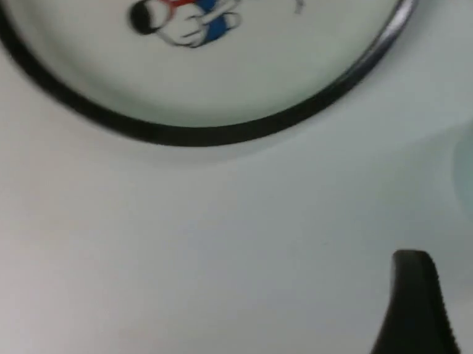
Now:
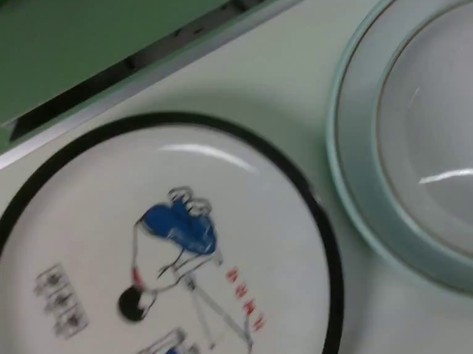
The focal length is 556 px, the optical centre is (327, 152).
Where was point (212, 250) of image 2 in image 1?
out of view
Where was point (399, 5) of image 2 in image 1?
out of view
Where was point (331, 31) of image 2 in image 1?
out of view
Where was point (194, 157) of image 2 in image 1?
out of view
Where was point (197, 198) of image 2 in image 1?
out of view
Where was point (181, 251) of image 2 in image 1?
out of view
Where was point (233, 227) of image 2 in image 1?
out of view
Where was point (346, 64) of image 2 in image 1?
out of view
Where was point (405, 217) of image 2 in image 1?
out of view
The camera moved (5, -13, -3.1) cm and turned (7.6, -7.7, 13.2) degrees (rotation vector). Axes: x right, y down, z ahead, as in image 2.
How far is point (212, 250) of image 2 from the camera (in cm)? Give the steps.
In image 1: out of view, so can't triangulate
Depth by eye ≈ 29.4 cm
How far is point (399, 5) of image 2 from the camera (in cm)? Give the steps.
In image 1: out of view, so can't triangulate
Depth by eye ≈ 30.3 cm
